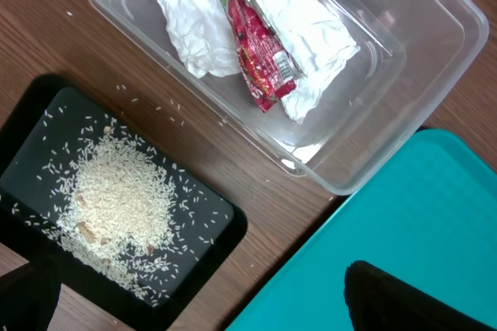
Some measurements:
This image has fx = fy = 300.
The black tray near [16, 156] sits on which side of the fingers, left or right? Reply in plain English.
In the photo, the black tray near [16, 156] is found to the left of the gripper.

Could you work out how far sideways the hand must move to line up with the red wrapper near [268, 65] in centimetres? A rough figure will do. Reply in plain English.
The left/right displacement of the red wrapper near [268, 65] relative to the tool tip is 7 cm to the right.

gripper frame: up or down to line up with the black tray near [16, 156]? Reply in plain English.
In gripper coordinates, pointing straight at the black tray near [16, 156] requires the gripper to move down.

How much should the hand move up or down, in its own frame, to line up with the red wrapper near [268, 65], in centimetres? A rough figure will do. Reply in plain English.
The gripper's vertical error to the red wrapper near [268, 65], expressed in its own frame, is 3 cm up.

